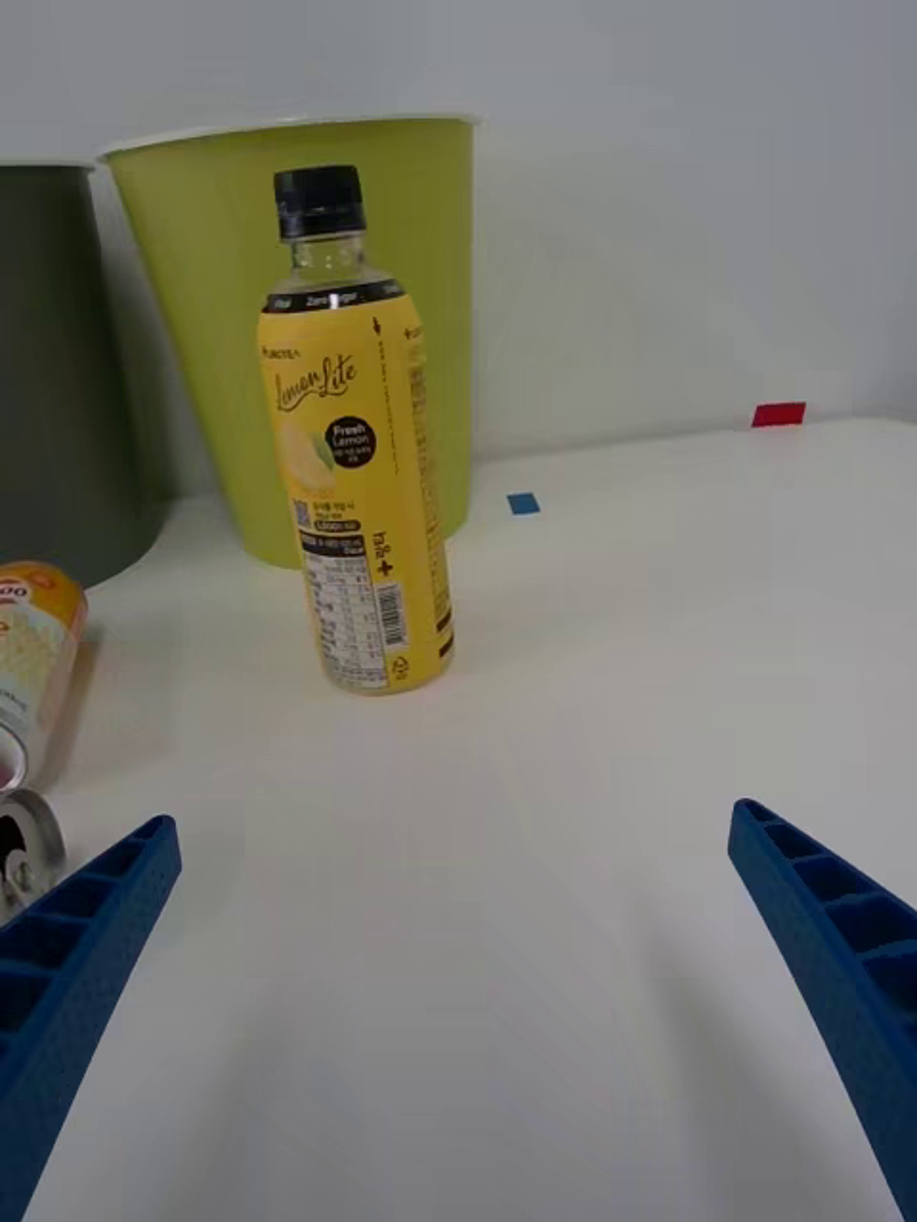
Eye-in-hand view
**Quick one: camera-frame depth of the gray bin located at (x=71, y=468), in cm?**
43.1cm

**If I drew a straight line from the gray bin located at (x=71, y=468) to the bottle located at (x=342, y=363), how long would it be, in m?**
0.247m

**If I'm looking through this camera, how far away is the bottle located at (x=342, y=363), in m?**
0.264m

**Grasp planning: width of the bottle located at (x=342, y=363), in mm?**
58mm

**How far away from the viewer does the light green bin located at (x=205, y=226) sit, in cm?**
35.8cm

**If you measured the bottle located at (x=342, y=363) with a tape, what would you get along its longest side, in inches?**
8.0in

